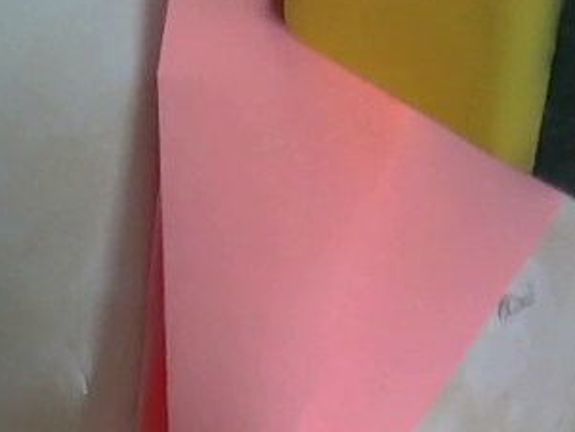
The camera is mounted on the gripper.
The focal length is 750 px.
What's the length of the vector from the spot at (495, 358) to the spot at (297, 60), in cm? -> 7.9
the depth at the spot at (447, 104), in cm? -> 8.4
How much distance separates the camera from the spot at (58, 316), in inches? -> 3.4
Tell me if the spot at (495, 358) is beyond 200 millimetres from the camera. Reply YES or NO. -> NO.
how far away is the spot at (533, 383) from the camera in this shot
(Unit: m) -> 0.164
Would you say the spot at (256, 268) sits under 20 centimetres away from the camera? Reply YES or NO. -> YES.
